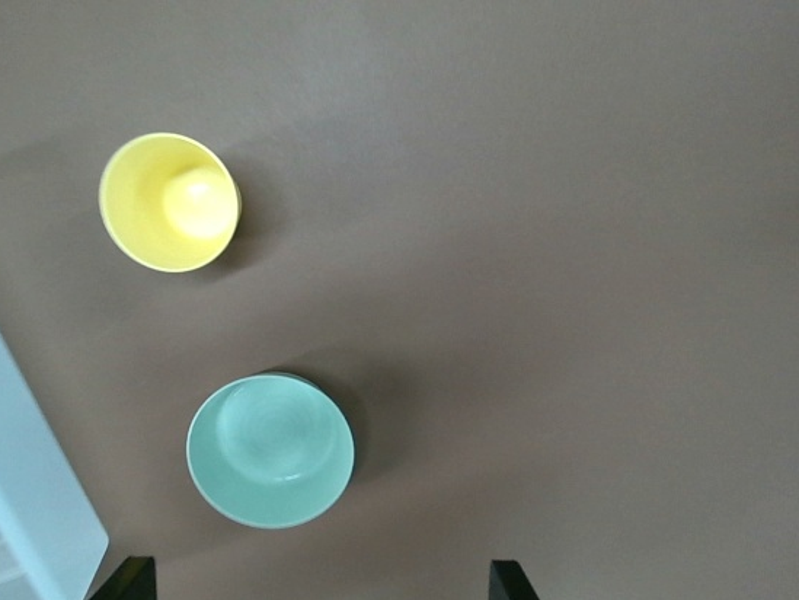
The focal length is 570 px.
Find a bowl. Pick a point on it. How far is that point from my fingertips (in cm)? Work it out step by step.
Where the fingertips would meet: pixel (325, 569), depth ≈ 16.4 cm
Bowl: pixel (168, 192), depth ≈ 38.3 cm
Forward = object depth - fingertip depth = 38.3 - 16.4 = 21.9 cm
Right of the fingertips ≈ -12.1 cm
Down from the fingertips ≈ -17.3 cm
Distance = √(forward² + right² + down²) = √(21.9² + (-12.1)² + (-17.3)²) = 30.4 cm
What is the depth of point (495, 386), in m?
0.444
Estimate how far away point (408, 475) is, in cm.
46.2
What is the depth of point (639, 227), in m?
0.415
